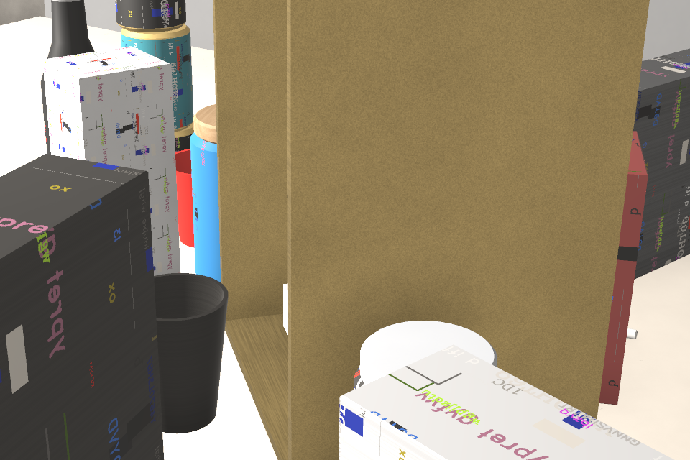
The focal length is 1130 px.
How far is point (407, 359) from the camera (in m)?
0.61
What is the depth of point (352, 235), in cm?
64.2
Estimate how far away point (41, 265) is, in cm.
52.1
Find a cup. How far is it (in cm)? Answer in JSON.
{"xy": [189, 348], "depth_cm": 72.8}
